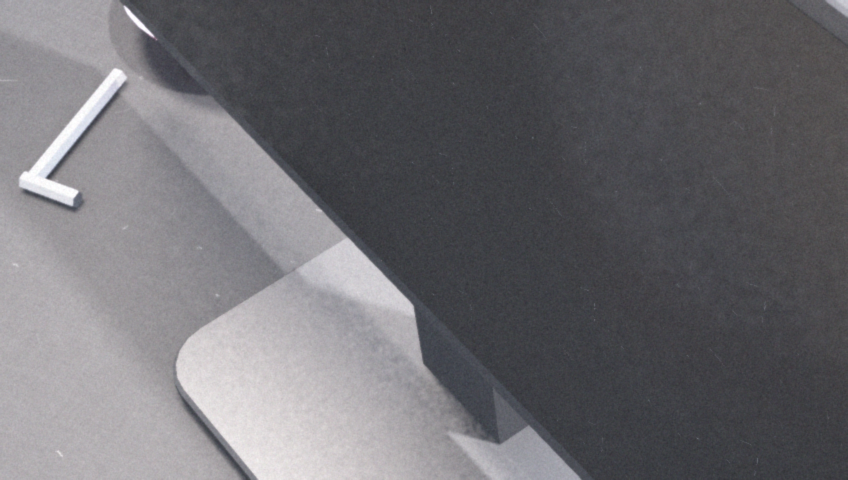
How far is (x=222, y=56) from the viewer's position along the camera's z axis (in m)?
0.847

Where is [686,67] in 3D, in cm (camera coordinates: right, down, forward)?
(6.7, -4.4, 51.1)

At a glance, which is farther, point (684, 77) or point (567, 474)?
point (567, 474)

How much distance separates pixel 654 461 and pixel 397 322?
9.26 inches

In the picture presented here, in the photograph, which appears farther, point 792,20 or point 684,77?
point 684,77

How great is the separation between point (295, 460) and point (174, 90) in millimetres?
243

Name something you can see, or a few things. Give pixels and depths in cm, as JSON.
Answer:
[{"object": "hex key", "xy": [66, 142], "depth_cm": 98.5}]

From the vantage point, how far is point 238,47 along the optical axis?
0.822 metres

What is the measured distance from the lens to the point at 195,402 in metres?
0.873

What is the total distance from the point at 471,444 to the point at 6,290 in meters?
0.242

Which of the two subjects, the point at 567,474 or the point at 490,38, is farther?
the point at 567,474

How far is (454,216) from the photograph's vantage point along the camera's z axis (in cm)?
71.3

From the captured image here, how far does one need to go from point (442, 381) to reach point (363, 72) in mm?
195

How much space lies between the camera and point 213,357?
34.94 inches

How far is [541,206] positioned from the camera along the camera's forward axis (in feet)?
2.102

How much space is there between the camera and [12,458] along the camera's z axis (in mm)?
876

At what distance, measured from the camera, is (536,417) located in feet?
2.472

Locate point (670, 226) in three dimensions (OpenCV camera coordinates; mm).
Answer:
(70, -4, 569)
